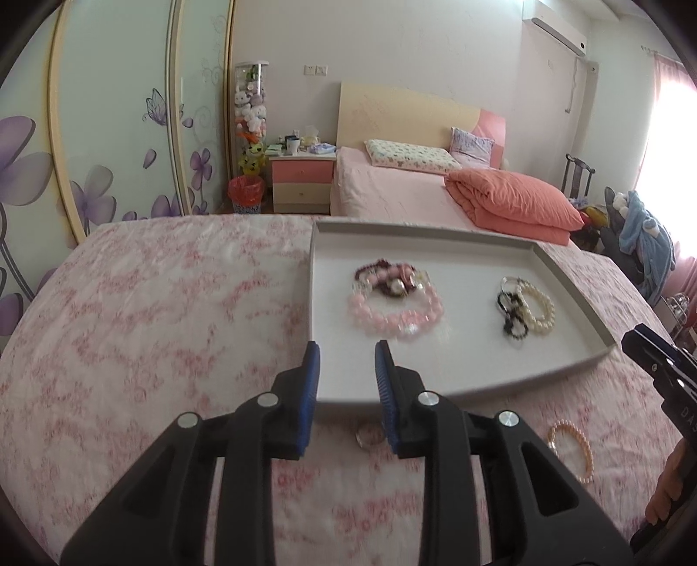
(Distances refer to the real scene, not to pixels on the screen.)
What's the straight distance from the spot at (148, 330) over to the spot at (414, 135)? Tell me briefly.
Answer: ~87.3 inches
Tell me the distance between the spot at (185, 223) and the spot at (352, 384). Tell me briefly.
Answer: Somewhere around 13.2 inches.
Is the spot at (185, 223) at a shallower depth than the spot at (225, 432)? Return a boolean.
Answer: False
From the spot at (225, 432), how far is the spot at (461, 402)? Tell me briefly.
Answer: ~6.0 inches
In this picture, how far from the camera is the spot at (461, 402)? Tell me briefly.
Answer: Around 6.2 inches.
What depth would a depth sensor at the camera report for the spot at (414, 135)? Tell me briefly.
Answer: 74.0 inches.
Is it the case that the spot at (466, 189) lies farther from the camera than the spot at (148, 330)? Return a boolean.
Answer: True
